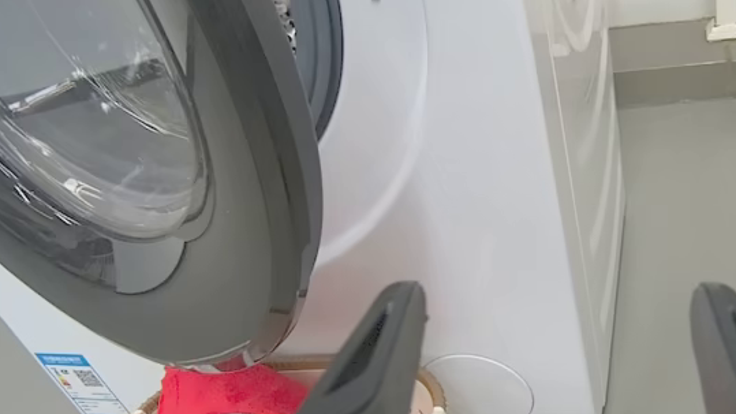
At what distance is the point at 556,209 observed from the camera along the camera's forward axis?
1.539ft

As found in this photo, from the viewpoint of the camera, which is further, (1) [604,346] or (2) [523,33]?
(1) [604,346]

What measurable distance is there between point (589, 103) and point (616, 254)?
231mm

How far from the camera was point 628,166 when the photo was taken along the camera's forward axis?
104.3 centimetres

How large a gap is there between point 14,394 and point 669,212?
937 millimetres

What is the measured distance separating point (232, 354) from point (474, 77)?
24.0 centimetres

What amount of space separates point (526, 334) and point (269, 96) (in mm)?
319

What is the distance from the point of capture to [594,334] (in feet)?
1.85

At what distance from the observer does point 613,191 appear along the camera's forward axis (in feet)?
2.57

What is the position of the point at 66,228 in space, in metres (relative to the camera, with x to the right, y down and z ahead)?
(-0.238, 0.020, 0.610)

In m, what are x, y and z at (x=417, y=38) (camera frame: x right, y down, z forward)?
(0.033, -0.111, 0.456)

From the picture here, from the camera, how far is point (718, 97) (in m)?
1.15

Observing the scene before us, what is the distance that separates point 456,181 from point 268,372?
0.27 meters

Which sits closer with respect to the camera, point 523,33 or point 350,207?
point 523,33

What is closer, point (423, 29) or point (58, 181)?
point (423, 29)

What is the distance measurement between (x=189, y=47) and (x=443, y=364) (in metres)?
0.37

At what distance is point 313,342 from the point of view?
635 millimetres

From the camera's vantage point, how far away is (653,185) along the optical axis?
0.97 meters

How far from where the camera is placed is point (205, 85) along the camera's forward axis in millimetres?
331

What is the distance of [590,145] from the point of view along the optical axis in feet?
2.02

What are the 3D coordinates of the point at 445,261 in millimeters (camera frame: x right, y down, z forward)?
(60, 43, 530)
